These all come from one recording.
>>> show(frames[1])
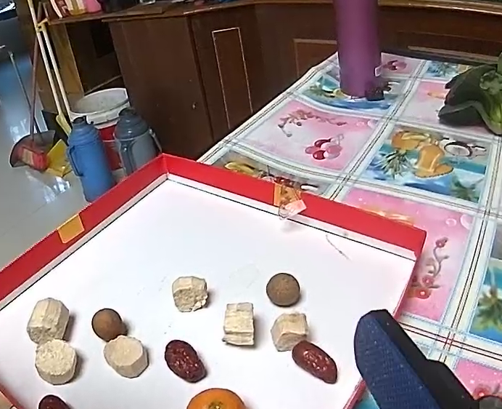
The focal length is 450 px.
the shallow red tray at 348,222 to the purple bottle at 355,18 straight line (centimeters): 30.9
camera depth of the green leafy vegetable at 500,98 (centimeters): 42.1
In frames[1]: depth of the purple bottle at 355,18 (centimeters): 52.0
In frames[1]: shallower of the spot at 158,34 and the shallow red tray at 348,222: shallow red tray at 348,222
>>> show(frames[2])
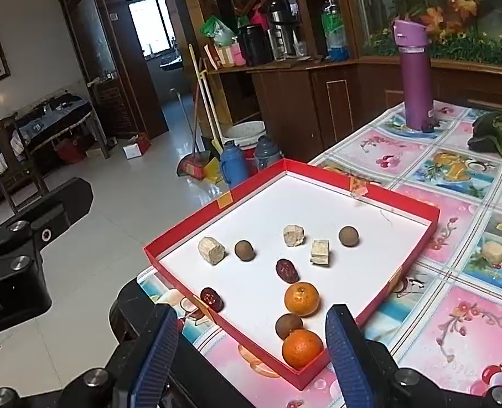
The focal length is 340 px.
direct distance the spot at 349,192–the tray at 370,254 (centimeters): 11.7
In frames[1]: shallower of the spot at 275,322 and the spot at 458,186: spot at 275,322
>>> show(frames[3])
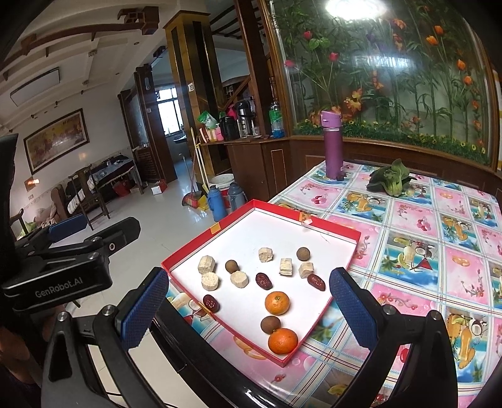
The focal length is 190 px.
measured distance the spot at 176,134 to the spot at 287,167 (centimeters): 404.3
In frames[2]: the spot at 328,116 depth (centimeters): 160.9
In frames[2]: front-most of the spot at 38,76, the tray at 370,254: tray at 370,254
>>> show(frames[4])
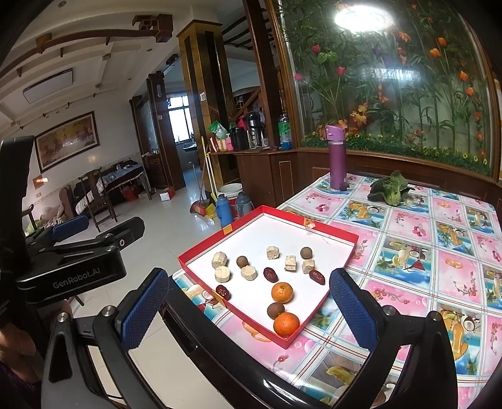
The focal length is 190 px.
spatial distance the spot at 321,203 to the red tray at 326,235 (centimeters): 18.0
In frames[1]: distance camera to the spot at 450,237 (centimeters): 33.7
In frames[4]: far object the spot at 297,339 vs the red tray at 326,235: red tray at 326,235
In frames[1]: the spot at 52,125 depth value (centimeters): 216.9
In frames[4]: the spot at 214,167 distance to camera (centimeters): 218.4
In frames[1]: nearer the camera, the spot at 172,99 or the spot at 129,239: spot at 129,239
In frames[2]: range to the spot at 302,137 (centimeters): 176.8
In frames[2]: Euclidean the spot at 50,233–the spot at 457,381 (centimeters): 28.2
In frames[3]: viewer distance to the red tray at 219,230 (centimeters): 38.5
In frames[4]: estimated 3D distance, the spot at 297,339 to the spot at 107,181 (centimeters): 360.7
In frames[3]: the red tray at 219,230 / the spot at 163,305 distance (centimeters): 18.4
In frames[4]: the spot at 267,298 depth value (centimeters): 26.8
